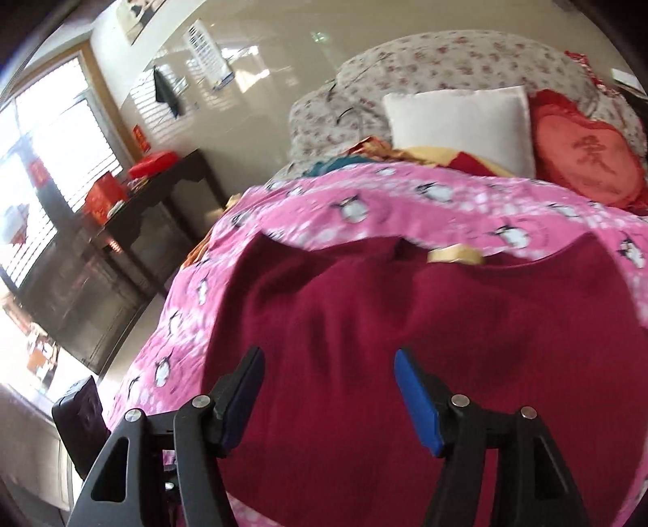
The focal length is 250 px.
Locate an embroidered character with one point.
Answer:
[587,162]

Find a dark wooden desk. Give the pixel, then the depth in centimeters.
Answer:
[167, 189], 129.3 centimeters

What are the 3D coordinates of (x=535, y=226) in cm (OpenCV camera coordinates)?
(23.5, -6.8, 20.0)

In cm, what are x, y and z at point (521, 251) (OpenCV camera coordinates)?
(19.4, -3.6, 19.0)

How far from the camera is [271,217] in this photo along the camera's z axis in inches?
14.28

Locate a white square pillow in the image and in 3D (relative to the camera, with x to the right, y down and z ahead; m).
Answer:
[462,122], at (0.327, -0.396, 0.433)

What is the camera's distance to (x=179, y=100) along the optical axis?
3.633ft

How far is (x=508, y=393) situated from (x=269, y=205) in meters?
0.475

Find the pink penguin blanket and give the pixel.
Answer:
[365,199]

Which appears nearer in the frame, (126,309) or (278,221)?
(278,221)

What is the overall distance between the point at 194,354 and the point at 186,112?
1736 millimetres

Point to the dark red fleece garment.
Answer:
(405, 324)

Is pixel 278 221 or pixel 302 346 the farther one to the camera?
pixel 278 221

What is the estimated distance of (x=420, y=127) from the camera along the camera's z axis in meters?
0.504

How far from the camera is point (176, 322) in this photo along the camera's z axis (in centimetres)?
37.8

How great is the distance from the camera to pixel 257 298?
0.221m

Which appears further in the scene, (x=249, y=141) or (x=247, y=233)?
(x=249, y=141)

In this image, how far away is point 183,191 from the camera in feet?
5.815

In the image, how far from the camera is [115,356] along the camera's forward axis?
1.587 m

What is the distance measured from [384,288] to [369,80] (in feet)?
2.464

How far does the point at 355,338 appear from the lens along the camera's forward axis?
17.3 cm

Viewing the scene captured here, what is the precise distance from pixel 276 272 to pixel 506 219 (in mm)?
269

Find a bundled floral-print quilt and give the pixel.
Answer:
[446,61]
